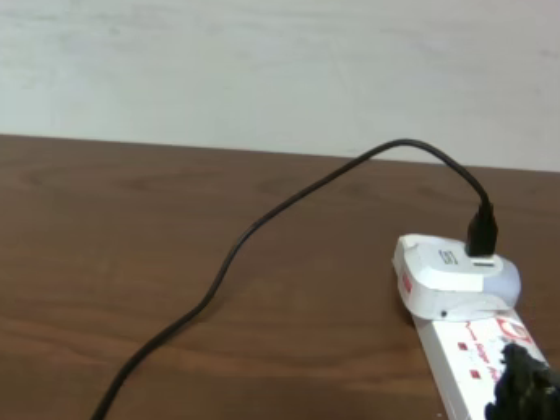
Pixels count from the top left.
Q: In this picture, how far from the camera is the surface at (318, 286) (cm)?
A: 40.0 cm
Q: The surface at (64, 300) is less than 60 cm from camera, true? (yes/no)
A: yes
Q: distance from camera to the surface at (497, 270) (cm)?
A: 33.7 cm
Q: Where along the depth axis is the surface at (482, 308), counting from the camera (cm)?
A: 33.5 cm
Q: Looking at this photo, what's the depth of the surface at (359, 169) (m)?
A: 0.587 m
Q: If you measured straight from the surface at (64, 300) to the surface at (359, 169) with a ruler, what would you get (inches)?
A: 13.7 in
